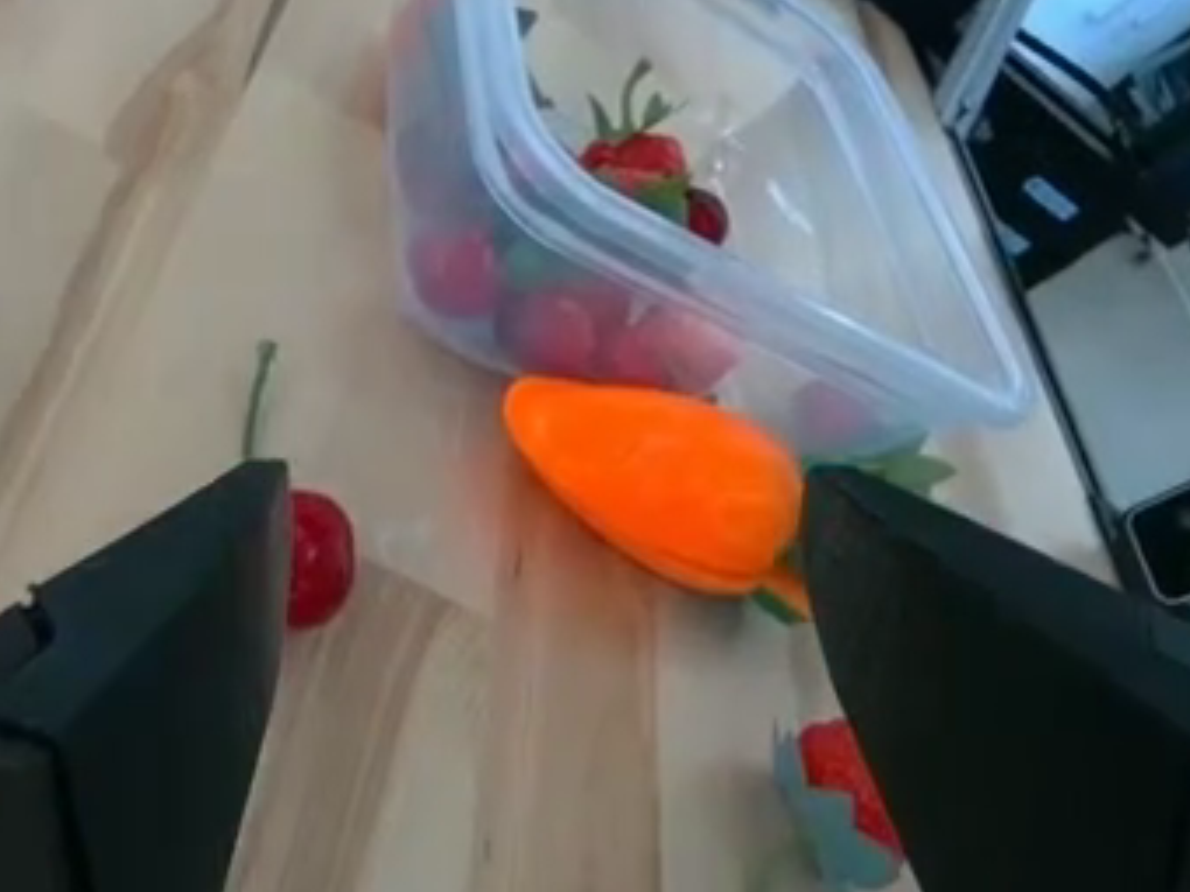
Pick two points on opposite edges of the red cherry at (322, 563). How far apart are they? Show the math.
Actual size: about 2.0 cm
Edge pixels: (320, 625), (325, 496)
Size in the image = sqrt((325 - 320)^2 + (625 - 496)^2) = 129 px
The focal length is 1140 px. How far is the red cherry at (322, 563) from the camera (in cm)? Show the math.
Depth = focal length * actual size / size in the image = 1140 * 2.0 / 129 = 17.7 cm
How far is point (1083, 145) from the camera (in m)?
0.57
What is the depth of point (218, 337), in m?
0.20
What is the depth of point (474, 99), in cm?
21.3
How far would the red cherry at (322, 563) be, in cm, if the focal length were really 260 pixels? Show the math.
Depth = focal length * actual size / size in the image = 260 * 2.0 / 129 = 4.0 cm
